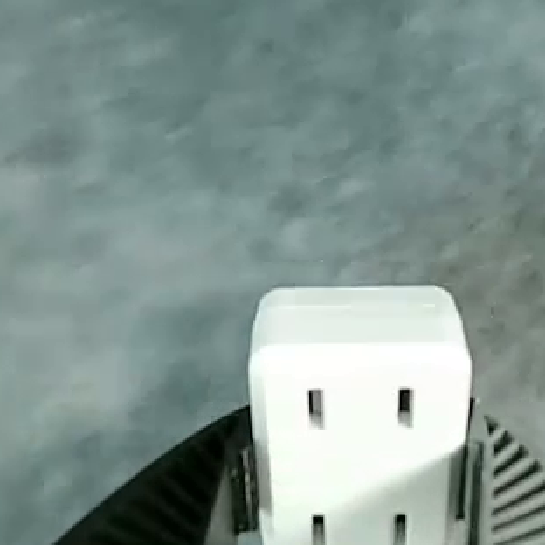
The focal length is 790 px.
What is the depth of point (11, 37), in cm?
11.6
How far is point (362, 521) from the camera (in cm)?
12.1
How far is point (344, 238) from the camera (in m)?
0.140
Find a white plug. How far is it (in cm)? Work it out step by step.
Position in the image: (360, 371)
Endpoints: (255, 449), (462, 449)
Apparent span = 462 - 255 = 207 px
Physical span: about 3.0 cm
Distance from the camera = focal length * physical span / apparent span = 790 * 3.0 / 207 = 11.4 cm
